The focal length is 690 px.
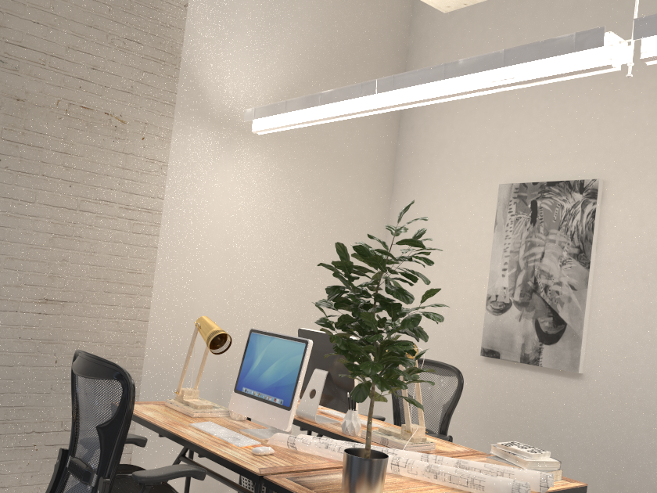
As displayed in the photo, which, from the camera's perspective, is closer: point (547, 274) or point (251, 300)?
point (547, 274)

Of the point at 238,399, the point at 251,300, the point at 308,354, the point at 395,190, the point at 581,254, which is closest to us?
the point at 308,354

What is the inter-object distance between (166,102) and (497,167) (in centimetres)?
228

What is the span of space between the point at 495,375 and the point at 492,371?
0.04 meters

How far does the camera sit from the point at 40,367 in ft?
12.7

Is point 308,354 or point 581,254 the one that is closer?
point 308,354

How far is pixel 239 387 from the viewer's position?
3.37m

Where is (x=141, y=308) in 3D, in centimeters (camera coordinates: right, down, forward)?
(-116, 38, 427)

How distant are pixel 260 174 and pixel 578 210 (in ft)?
6.89

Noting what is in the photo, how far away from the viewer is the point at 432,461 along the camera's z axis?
2.86m

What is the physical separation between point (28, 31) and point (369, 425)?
2888mm

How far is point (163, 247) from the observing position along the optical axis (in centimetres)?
436

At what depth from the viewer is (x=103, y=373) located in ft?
8.51

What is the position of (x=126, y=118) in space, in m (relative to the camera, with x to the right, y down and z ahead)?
(-1.21, -0.77, 4.19)

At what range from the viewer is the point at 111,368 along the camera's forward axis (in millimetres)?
2588

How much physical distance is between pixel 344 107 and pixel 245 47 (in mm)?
1335

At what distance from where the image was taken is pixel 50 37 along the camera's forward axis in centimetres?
390

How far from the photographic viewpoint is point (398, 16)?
18.5 feet

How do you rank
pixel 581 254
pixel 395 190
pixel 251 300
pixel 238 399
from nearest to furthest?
1. pixel 238 399
2. pixel 581 254
3. pixel 251 300
4. pixel 395 190

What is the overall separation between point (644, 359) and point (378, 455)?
2143 millimetres

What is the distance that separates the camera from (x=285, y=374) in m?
3.15

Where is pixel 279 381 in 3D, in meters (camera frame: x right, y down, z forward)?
(-0.22, 0.62, 3.16)

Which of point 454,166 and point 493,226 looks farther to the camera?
point 454,166
